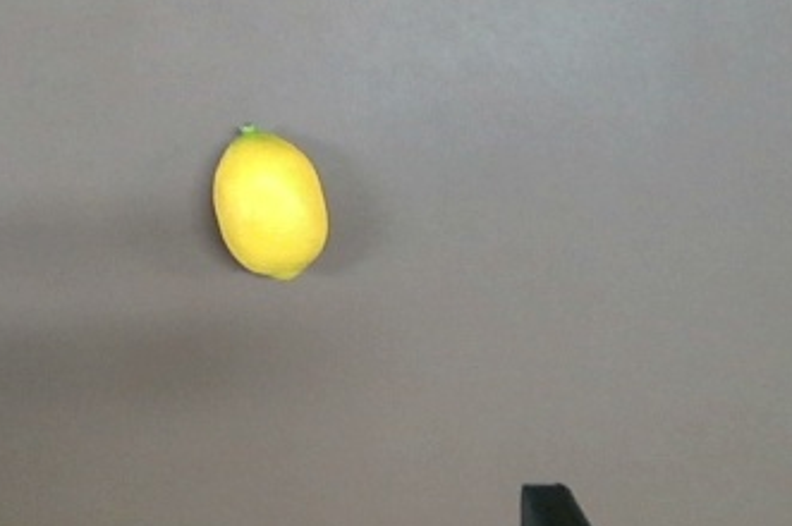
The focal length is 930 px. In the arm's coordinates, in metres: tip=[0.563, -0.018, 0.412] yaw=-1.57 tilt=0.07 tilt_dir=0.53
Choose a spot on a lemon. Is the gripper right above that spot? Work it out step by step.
Lemon: pixel (271, 206)
Going straight down, the gripper lands at: (309, 228)
Error right in the picture ≈ -0.021 m
Error up in the picture ≈ 0.013 m
Picture right, in the arm's axes = (cos(yaw), sin(yaw)) = (cos(-1.57), sin(-1.57)) = (0.001, -1.000)
Picture up, in the arm's axes = (-sin(yaw), cos(yaw)) = (1.000, 0.001)
Move = error right · picture right + error up · picture up = -0.021 · (0.001, -1.000) + 0.013 · (1.000, 0.001) = (0.013, 0.021) m
Target = tip + move = (0.563, -0.018) + (0.013, 0.021) = (0.576, 0.003) m
Distance to move = √(0.013² + 0.021²) = 0.025 m
Lined up (within 0.02 m)? 0.025 ≥ 0.02, so no
